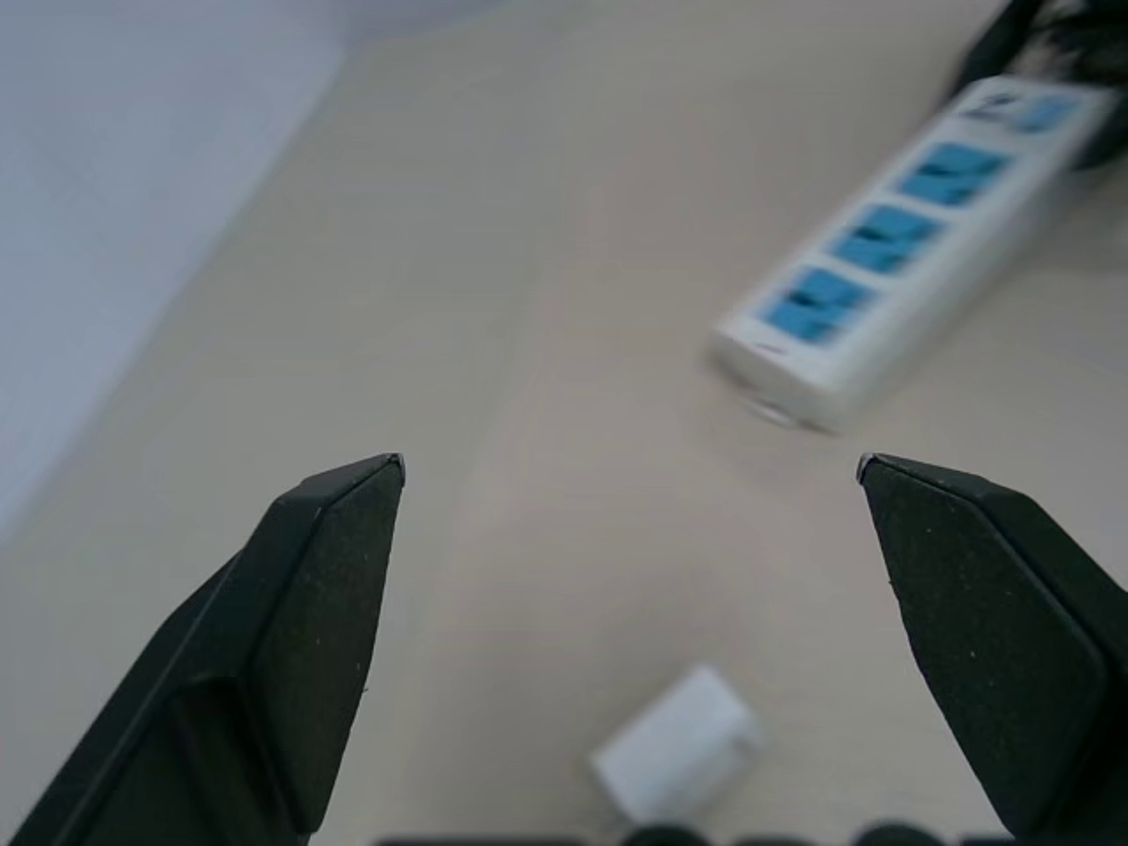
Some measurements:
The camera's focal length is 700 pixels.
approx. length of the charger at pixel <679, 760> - 5 cm
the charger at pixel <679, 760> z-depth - 21 cm
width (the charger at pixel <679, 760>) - 3 cm
